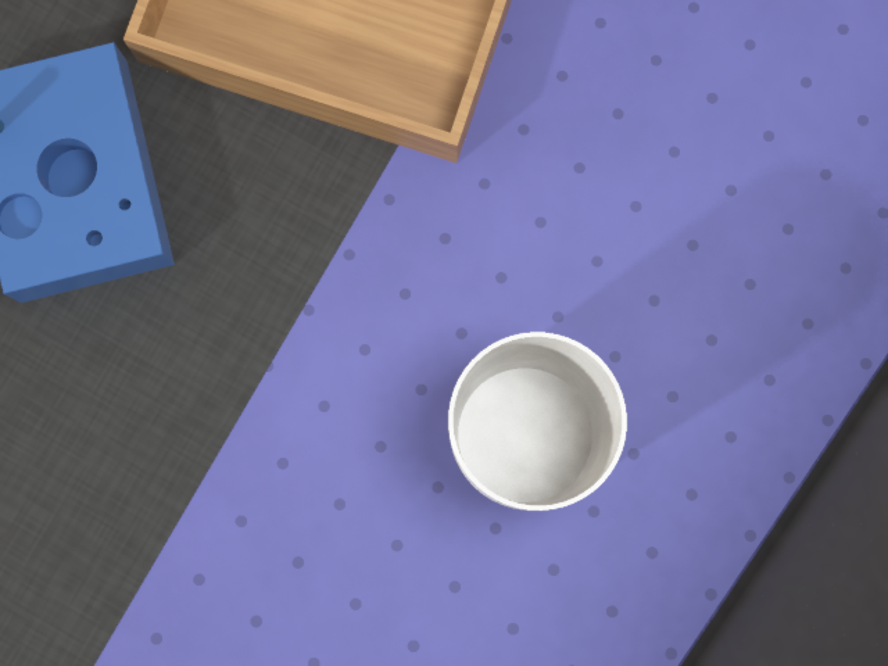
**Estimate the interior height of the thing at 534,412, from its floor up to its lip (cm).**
12.6 cm

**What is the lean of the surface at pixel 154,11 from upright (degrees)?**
0 degrees

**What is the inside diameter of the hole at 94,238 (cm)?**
1.0 cm

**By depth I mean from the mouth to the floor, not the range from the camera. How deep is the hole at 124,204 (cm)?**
1.4 cm

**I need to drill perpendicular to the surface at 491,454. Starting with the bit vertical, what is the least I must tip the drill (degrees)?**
0 degrees

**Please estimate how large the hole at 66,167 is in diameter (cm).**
3.8 cm

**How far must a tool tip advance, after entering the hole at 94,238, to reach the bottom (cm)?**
1.1 cm

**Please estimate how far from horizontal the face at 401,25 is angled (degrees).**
0 degrees

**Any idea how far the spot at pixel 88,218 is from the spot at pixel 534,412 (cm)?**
30.8 cm

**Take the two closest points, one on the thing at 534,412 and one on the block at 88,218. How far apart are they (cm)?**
20.6 cm

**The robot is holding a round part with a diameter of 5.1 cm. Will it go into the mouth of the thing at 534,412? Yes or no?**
yes

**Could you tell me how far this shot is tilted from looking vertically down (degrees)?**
8 degrees

